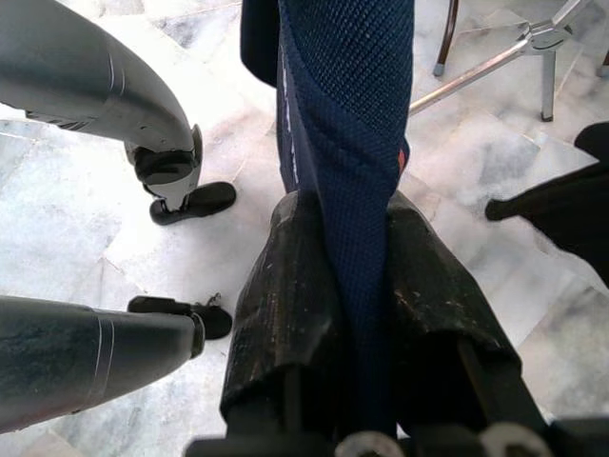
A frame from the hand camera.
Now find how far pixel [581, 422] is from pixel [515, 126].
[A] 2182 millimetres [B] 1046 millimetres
[B] 1046 millimetres
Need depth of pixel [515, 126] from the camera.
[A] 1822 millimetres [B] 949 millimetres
[B] 949 millimetres
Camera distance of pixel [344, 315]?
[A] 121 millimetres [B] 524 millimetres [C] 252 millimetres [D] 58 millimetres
[D] 58 millimetres
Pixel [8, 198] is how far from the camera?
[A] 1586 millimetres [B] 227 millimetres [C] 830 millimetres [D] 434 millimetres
[C] 830 millimetres
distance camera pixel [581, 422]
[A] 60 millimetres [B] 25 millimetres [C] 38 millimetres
[A] 60 millimetres
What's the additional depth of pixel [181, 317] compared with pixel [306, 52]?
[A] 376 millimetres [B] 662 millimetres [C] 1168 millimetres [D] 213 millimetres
[A] 376 millimetres
